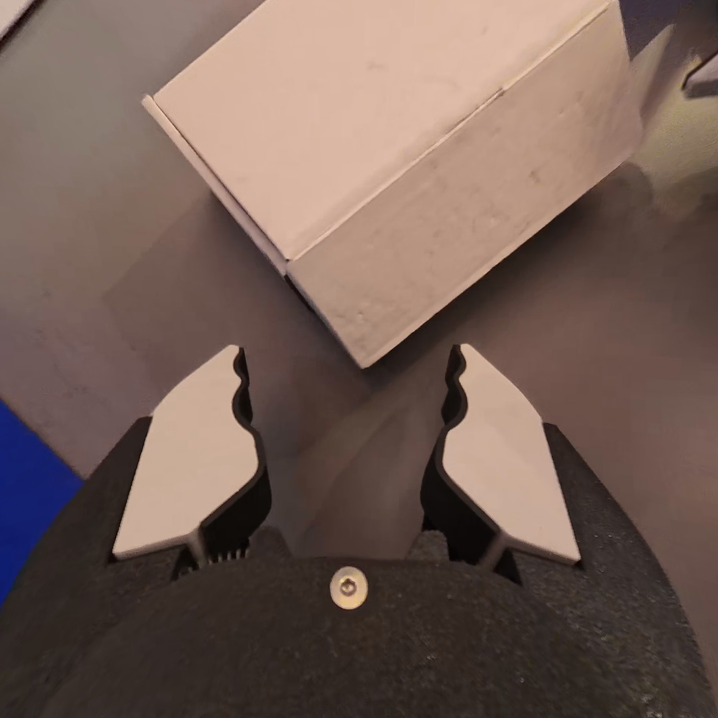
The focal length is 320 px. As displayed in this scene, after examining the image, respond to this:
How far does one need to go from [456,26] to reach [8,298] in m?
0.273

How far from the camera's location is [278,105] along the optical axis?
12.5 cm

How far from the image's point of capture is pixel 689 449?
14.9cm

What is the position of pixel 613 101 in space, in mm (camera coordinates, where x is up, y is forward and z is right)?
(100, 127, 99)

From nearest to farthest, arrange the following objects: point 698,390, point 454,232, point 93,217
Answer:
1. point 454,232
2. point 698,390
3. point 93,217

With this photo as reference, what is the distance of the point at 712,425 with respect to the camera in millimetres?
149

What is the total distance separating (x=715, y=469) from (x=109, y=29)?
0.427 m

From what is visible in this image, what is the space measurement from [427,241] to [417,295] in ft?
0.068

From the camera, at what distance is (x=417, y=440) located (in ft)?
0.523

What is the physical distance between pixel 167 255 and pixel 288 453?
13.5cm

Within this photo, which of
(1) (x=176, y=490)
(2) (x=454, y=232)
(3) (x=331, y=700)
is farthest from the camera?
(2) (x=454, y=232)

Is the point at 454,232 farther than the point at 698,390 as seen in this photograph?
No

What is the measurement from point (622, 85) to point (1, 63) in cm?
36.8

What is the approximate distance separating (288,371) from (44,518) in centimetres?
12.2

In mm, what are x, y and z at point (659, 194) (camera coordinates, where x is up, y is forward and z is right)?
(83, 165, 152)

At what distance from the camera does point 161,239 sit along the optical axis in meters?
0.186

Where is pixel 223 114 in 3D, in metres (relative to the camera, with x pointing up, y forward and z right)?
(0.098, 0.128, -0.055)

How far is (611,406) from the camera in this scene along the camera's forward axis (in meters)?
0.154

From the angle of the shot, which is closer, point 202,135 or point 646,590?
point 646,590

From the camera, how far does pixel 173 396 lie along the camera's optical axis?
0.302 ft

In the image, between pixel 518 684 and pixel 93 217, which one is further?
pixel 93 217

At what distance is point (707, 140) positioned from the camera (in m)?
0.167

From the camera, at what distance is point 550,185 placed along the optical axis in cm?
13.1
